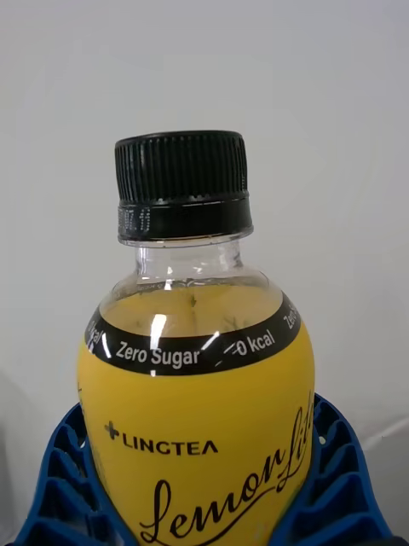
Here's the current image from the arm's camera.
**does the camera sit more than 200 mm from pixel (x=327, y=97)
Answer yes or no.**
yes

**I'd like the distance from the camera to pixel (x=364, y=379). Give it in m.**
0.29 m

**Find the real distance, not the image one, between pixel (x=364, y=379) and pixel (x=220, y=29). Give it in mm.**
345 mm

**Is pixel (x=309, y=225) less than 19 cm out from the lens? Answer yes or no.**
no

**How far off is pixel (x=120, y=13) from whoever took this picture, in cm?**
33 cm

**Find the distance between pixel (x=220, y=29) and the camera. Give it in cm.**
31 cm

